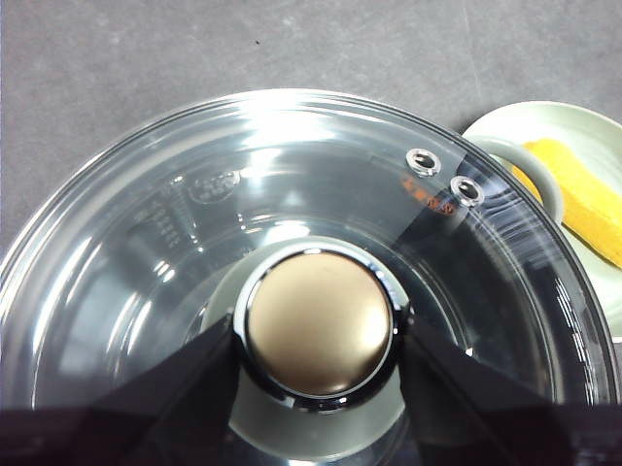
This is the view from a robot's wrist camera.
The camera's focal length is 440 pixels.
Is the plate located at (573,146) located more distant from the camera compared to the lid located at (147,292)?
yes
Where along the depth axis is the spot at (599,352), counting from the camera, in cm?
about 17.6 centimetres
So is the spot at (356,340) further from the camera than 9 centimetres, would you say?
yes
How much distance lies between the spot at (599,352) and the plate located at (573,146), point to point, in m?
about 0.277 metres
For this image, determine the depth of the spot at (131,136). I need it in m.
about 0.201 metres
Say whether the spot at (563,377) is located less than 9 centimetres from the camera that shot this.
no
